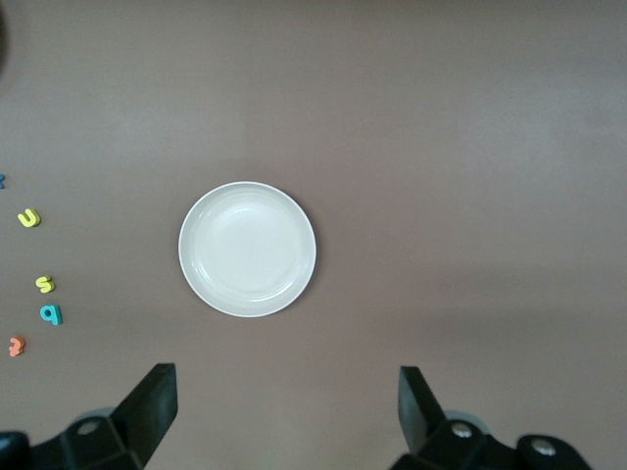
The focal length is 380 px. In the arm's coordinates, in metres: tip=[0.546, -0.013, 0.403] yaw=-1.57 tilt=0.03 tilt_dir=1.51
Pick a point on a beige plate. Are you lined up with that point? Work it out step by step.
Beige plate: pixel (247, 249)
Going straight down, the gripper lands at: (314, 247)
Offset right in the image ~ -0.101 m
Offset up in the image ~ -0.004 m
Image right, in the arm's axes = (cos(yaw), sin(yaw)) = (cos(-1.57), sin(-1.57)) = (0.001, -1.000)
Image up, in the arm's axes = (-sin(yaw), cos(yaw)) = (1.000, 0.001)
Move = offset right * image right + offset up * image up = -0.101 * (0.001, -1.000) + (-0.004) * (1.000, 0.001) = (-0.004, 0.101) m
New position = tip + move = (0.546, -0.013) + (-0.004, 0.101) = (0.542, 0.088) m
Distance to move = sqrt((-0.004)**2 + 0.101**2) = 0.101 m
Lined up (within 0.02 m)? 0.101 >= 0.02, so no
